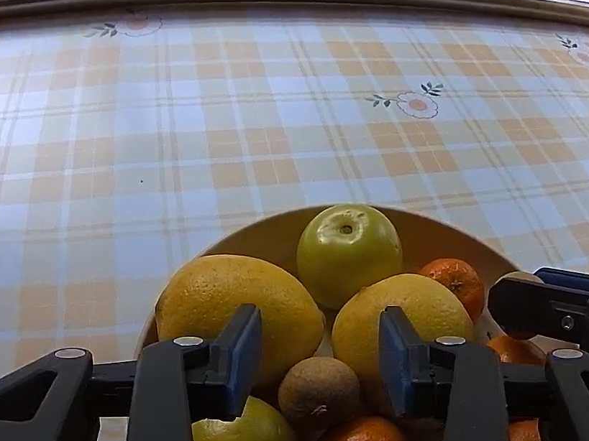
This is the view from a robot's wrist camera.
Q1. width of the brown kiwi more than 1.7 centimetres?
A1. yes

Q2. In the camera's frame, what displacement brings the brown kiwi at (321, 387) to where the green apple at (349, 248) is? Give left/right, up/down and forward/back.
A2. 1.2 centimetres to the right, 4.2 centimetres up and 5.2 centimetres forward

